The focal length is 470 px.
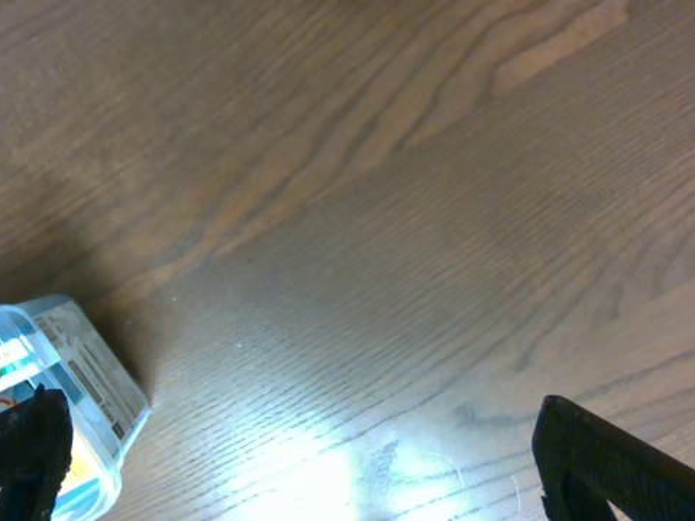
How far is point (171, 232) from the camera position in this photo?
1.037 ft

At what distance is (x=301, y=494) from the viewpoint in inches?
13.62

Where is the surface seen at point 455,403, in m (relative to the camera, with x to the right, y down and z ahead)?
(0.077, 0.103, 0.349)

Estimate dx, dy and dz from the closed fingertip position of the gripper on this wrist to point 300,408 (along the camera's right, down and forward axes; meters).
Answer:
(-0.025, 0.073, 0.244)

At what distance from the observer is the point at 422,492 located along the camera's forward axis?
35.4 centimetres

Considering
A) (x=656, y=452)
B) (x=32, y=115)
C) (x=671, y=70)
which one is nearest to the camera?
(x=656, y=452)

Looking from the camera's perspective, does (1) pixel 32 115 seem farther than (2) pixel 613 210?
No

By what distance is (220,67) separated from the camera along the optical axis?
1.007 feet

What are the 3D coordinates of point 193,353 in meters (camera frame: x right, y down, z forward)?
(-0.111, 0.067, 0.327)

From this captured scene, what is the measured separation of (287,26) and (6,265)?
0.256 meters

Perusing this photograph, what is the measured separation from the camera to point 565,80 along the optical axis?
1.083ft

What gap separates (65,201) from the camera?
0.307 meters

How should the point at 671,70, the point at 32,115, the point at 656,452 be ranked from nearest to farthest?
the point at 656,452
the point at 32,115
the point at 671,70

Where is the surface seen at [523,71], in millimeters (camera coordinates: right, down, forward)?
(117, -127, 327)

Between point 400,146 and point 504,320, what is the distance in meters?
0.143

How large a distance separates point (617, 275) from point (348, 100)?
226mm

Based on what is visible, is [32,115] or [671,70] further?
[671,70]

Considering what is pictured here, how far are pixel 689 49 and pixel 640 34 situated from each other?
0.035m

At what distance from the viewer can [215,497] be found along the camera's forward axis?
1.116 feet

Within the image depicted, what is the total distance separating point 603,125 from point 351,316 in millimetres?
216

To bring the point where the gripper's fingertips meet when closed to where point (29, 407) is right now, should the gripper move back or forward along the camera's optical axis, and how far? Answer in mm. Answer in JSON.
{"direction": "back", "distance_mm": 17}

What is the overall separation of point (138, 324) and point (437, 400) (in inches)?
8.73

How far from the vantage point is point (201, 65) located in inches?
12.03

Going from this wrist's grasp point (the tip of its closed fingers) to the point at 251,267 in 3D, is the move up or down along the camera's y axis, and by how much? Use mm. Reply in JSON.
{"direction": "up", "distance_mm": 30}

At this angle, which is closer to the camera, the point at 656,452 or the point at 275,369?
the point at 656,452

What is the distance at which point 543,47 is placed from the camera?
32.6 cm

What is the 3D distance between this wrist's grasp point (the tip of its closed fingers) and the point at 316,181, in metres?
0.244
